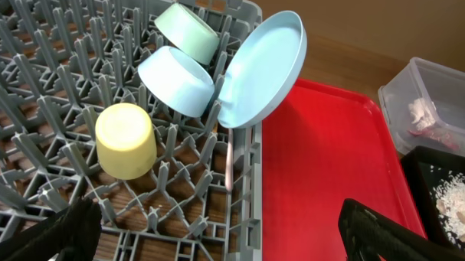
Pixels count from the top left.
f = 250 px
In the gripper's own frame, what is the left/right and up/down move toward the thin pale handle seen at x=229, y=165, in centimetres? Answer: 1.3 cm right / 14.4 cm down.
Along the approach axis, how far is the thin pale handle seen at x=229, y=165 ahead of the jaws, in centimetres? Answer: About 23.2 cm.
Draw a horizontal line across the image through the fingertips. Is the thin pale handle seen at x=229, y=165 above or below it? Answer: Above.
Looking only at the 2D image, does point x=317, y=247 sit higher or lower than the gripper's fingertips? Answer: Lower.
